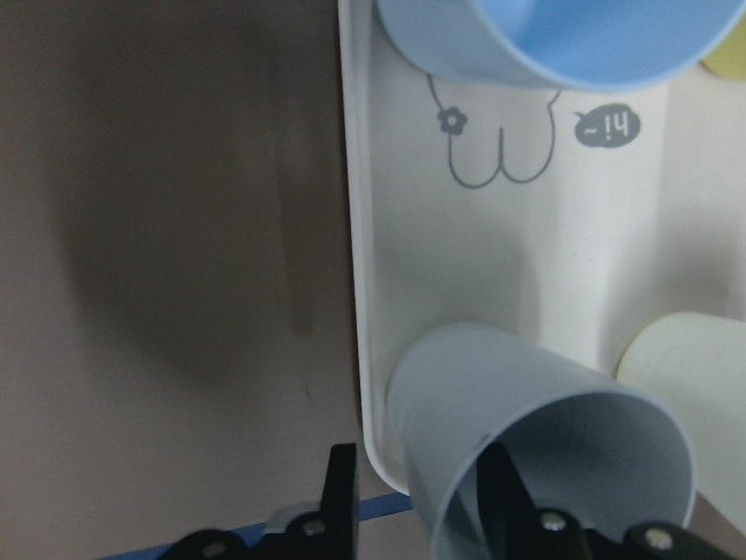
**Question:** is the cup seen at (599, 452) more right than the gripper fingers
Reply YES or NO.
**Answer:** YES.

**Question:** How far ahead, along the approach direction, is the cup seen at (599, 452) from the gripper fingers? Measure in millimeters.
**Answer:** 26 mm.

